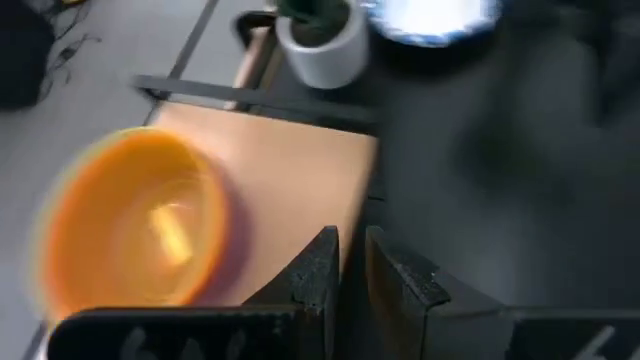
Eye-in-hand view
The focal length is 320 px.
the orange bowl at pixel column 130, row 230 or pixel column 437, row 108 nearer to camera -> the orange bowl at pixel column 130, row 230
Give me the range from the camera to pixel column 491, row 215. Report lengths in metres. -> around 0.335 m
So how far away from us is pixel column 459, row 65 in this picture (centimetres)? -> around 39.8 cm
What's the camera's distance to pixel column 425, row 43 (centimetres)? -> around 37.5 cm
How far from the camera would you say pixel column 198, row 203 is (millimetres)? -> around 231 mm
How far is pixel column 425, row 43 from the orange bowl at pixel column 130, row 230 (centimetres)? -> around 35.4 cm
